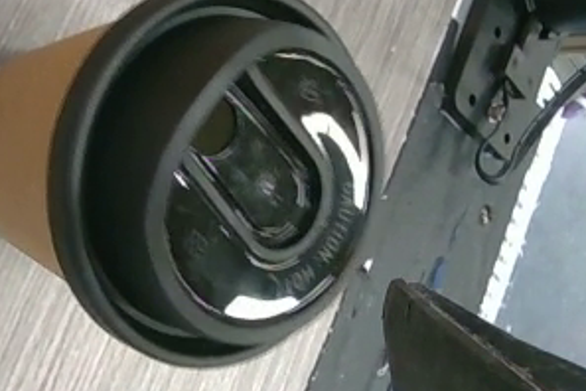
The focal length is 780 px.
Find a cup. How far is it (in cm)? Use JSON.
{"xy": [178, 155], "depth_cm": 14.4}
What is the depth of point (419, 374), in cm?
12.6
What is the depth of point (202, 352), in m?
0.171
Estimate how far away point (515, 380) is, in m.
0.091
